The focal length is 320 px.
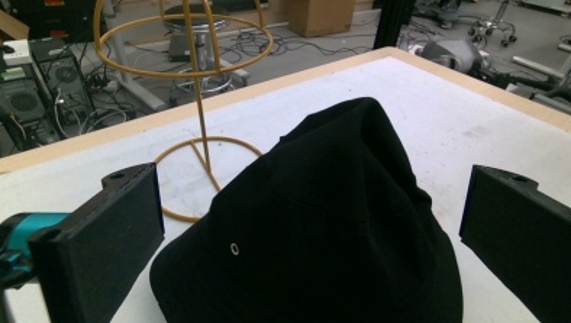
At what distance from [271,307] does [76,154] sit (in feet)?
1.21

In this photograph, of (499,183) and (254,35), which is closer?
(499,183)

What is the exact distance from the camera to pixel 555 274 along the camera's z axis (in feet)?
0.22

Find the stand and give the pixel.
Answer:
(190, 65)

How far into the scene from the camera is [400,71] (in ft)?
2.31

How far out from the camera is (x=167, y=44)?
2.43m

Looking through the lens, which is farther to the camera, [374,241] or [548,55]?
[548,55]

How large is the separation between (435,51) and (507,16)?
2.34 m

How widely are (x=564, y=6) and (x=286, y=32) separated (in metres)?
2.96

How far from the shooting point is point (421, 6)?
342.7 cm

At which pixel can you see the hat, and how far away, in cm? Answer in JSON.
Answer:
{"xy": [321, 231], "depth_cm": 19.0}

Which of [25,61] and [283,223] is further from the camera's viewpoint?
[25,61]

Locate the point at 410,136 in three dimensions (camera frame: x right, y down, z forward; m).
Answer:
(0.201, -0.040, 0.508)

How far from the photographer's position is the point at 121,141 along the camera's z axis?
457 mm

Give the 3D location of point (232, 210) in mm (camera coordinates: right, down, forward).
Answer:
(-37, 34, 220)

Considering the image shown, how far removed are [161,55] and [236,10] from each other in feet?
2.78

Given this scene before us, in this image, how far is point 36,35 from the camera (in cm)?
221.0

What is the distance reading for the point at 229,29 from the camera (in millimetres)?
2731

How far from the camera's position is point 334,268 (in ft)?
0.64
